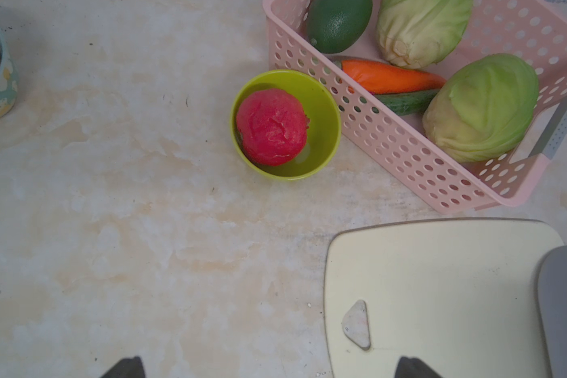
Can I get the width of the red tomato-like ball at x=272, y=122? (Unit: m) approximately 0.064 m
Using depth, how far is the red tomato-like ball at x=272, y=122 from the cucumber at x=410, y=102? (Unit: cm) approximately 17.5 cm
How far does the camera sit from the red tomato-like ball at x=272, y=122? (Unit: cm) approximately 24.6 cm
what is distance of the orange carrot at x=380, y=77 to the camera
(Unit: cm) approximately 30.2 cm
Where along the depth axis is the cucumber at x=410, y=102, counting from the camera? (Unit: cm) approximately 30.8 cm
